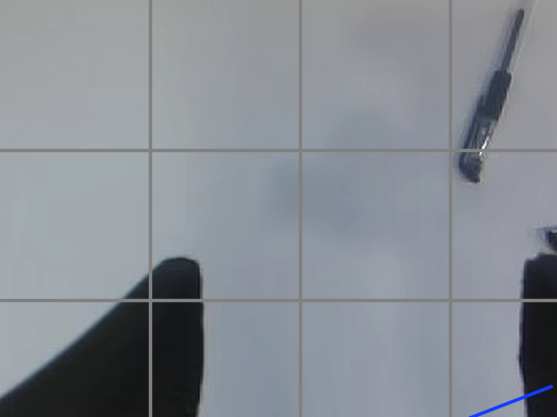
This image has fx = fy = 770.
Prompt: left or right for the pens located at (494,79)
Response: Right.

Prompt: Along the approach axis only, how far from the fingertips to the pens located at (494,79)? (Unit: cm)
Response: 30.6 centimetres.

